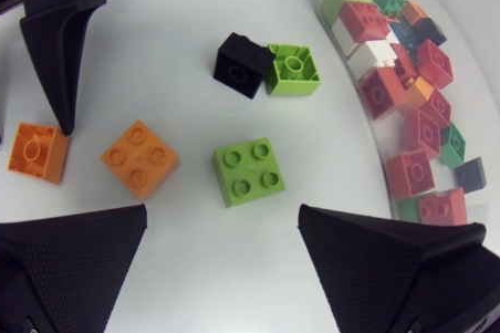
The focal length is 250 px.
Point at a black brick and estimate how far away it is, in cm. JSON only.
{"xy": [240, 65], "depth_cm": 14.3}
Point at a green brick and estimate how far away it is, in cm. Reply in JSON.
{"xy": [249, 170], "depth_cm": 13.3}
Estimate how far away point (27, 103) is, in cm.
14.3
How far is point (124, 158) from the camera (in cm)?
12.3
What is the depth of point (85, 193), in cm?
13.3
